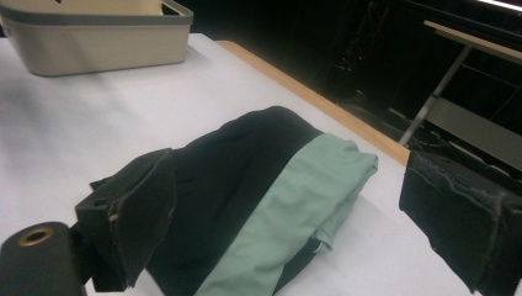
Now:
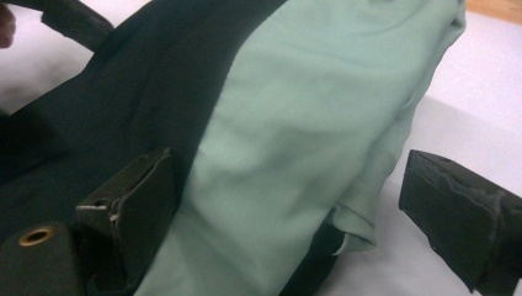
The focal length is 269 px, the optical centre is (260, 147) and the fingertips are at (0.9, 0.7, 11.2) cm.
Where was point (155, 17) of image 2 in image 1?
[257, 131]
